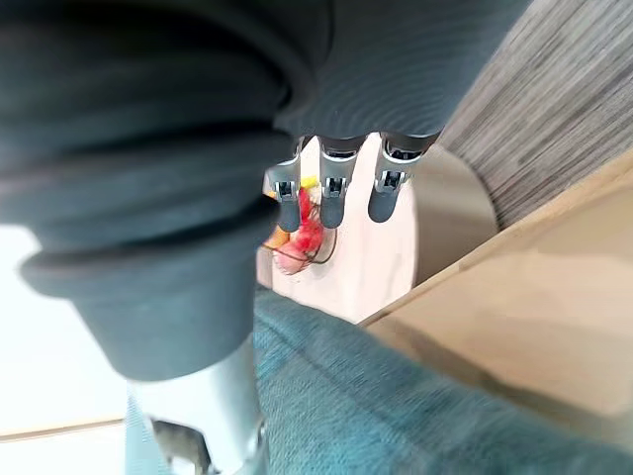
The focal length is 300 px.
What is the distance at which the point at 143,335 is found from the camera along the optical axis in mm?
54

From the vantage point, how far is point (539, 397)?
0.125 meters

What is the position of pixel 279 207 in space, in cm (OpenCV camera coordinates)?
(-0.6, -0.9, 6.3)

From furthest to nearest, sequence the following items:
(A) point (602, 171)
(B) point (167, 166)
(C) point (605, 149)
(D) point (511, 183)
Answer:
(D) point (511, 183), (C) point (605, 149), (A) point (602, 171), (B) point (167, 166)

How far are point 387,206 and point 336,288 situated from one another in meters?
0.463

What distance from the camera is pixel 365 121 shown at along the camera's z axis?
8.0 centimetres

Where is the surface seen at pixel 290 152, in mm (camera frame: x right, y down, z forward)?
(-4, -21, 64)

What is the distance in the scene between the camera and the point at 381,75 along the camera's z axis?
6.6 centimetres

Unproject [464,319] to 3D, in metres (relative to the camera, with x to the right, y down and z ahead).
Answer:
(0.089, 0.040, 0.171)

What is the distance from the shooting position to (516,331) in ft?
0.474

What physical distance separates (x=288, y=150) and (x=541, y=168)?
2.180ft

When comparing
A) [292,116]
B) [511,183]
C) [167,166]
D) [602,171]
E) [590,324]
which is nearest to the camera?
[167,166]

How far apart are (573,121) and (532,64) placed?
5.80 inches

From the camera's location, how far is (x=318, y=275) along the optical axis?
70.7cm

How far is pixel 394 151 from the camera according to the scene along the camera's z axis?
0.145 m

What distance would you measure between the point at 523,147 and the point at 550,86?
0.111 m

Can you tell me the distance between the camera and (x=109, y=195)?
4.2 centimetres

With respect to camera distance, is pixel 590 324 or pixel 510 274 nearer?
pixel 590 324

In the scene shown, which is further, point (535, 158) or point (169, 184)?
point (535, 158)

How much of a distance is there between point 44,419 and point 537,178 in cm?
113.7

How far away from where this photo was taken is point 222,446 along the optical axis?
0.067m

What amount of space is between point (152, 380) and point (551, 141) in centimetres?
70.6

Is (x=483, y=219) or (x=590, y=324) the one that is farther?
(x=483, y=219)
